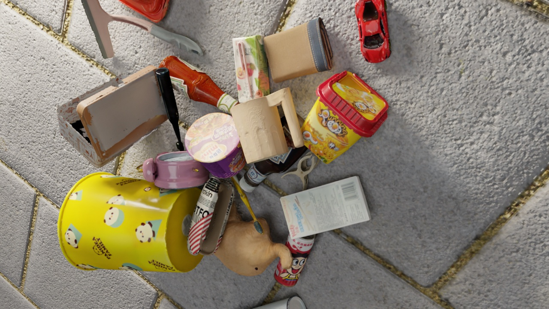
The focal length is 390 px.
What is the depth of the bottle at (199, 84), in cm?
79.2
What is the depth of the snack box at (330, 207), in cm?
74.6
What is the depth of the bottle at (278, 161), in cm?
78.2
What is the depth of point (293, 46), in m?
0.68
